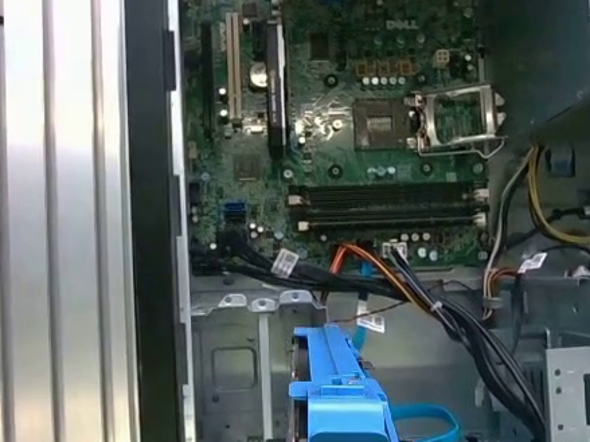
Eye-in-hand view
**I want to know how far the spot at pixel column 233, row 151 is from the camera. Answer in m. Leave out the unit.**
0.434

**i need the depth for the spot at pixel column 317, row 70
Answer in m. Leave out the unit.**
0.446

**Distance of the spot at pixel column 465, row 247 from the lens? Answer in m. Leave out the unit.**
0.436

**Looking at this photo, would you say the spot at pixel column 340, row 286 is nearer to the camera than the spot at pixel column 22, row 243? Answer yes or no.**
yes

